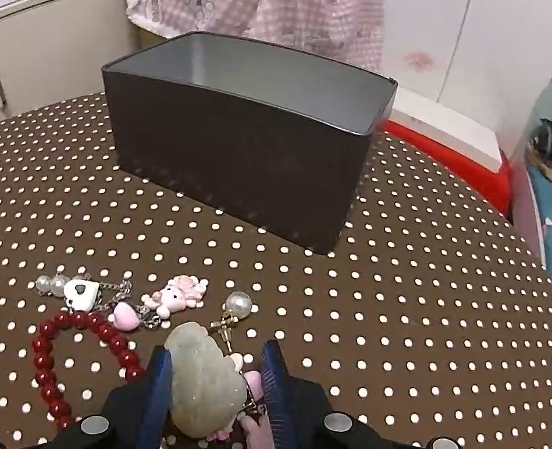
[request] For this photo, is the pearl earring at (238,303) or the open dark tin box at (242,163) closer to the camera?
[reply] The pearl earring
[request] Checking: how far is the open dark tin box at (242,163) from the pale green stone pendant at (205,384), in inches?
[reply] 4.0 inches
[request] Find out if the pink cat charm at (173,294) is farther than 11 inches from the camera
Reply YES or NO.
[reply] NO
